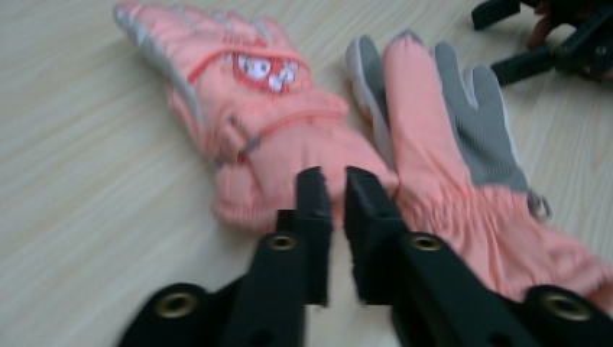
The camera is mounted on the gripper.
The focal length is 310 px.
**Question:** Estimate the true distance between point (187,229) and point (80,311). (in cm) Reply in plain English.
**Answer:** The real-world distance between point (187,229) and point (80,311) is approximately 5.9 centimetres.

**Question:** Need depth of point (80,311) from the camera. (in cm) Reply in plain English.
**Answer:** Point (80,311) sits 14.5 centimetres from the camera.

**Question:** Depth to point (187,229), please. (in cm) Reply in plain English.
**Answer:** The distance from the camera to point (187,229) is 17.2 centimetres.

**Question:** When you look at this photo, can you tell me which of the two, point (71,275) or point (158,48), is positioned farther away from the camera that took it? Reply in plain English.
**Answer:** Measured from the camera, the farther of point (71,275) and point (158,48) is point (158,48).

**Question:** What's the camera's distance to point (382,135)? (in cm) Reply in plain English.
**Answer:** The depth of point (382,135) is 19.8 centimetres.

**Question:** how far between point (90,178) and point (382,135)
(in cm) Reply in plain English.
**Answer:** The vector from point (90,178) to point (382,135) has a length of 17.6 centimetres.

